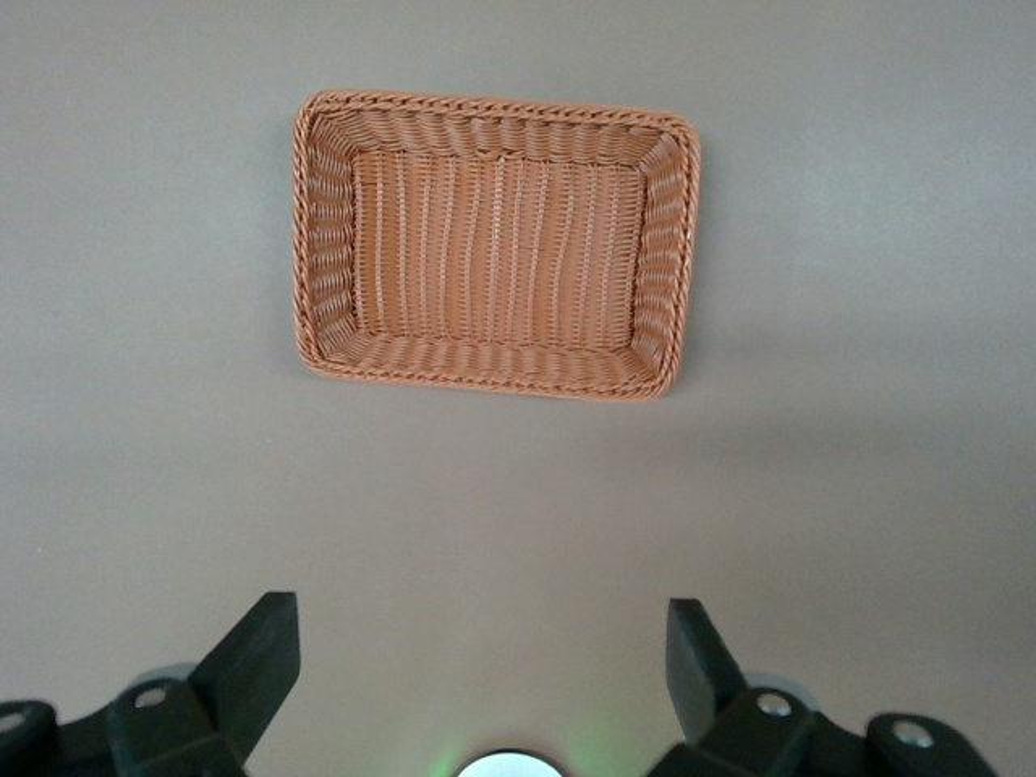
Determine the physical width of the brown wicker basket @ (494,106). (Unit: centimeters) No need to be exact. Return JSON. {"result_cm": 25}
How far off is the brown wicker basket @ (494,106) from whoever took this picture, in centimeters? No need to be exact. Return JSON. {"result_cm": 52}
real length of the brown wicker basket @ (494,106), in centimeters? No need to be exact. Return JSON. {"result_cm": 35}
